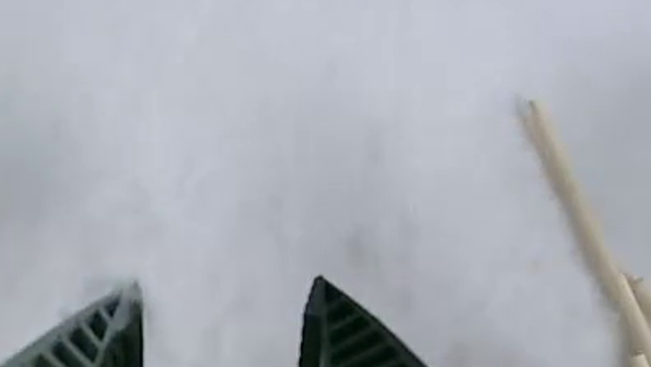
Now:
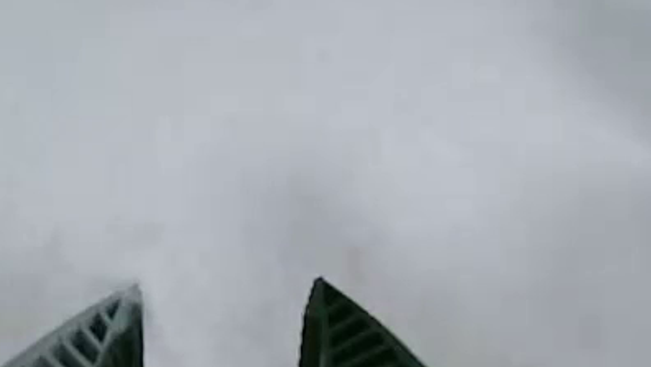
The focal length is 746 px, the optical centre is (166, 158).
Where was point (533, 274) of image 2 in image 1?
[558, 153]
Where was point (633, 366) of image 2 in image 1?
[645, 250]
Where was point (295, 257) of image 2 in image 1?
[309, 134]
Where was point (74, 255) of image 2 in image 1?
[80, 132]
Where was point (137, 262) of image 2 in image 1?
[144, 139]
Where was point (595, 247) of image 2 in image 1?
[630, 124]
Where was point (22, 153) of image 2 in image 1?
[21, 15]
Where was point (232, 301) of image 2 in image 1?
[241, 182]
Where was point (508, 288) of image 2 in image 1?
[530, 169]
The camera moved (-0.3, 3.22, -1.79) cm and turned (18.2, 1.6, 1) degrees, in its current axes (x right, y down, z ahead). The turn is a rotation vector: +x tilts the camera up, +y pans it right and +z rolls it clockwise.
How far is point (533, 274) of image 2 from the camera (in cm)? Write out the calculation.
In image 1: (558, 153)
Lens distortion: small
With the camera's turn undone = (558, 153) rotated by (-18.2, -1.6, -1) degrees = (552, 389)
Parallax in y = 389 − 274 = 115 px
Pixels from centre = 389 − 158 = 231 px
Depth = (focal length × move down − pixels from centre × move ahead) / parallax = (746 × 3.22 − 231 × (-1.79)) / 115 = (2402.12 − (-413.49)) / 115 = 2815.61 / 115 = 24.5 cm
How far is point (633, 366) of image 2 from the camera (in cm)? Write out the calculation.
In image 1: (645, 250)
Lens distortion: small
With the camera's turn undone = (645, 250) rotated by (-18.2, -1.6, -1) degrees = (663, 496)
Parallax in y = 496 − 366 = 130 px
Pixels from centre = 496 − 158 = 338 px
Depth = (focal length × move down − pixels from centre × move ahead) / parallax = (746 × 3.22 − 338 × (-1.79)) / 130 = (2402.12 − (-605.02)) / 130 = 3007.14 / 130 = 23.1 cm
